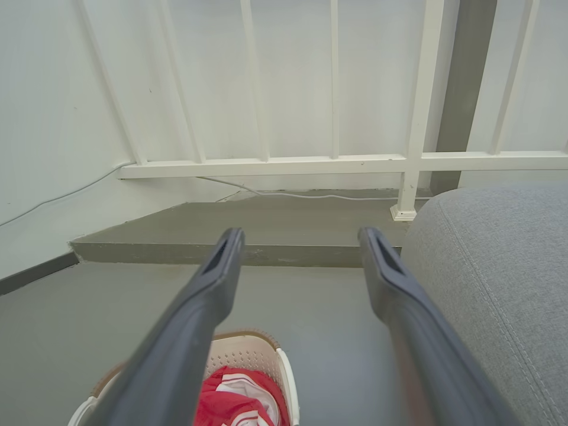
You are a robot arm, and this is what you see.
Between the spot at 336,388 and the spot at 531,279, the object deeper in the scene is the spot at 336,388.
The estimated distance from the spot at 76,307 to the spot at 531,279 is 96.0 cm.
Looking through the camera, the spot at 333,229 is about 83.7 cm away.
